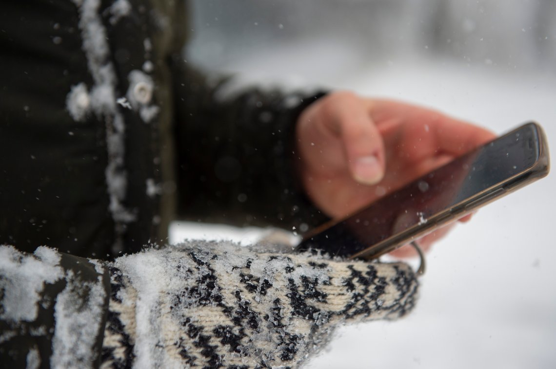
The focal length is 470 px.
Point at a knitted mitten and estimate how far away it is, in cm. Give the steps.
Location: (242, 305)
Edge pixels: (108, 317), (415, 290)
Span in the image = √((415 − 108)² + (317 − 290)²) = 308 px
True span ≈ 14.8 cm
Distance = focal length × true span / span in the image = 470 × 14.8 / 308 = 22.6 cm
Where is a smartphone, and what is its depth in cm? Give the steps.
Location: (438, 198)
Edge pixels: (298, 249), (547, 147)
Span in the image = √((547 − 298)² + (249 − 147)²) = 269 px
True span ≈ 15.5 cm
Distance = focal length × true span / span in the image = 470 × 15.5 / 269 = 27.1 cm
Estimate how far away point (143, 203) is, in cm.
32.1
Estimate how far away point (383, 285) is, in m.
0.25
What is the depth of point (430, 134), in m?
0.35
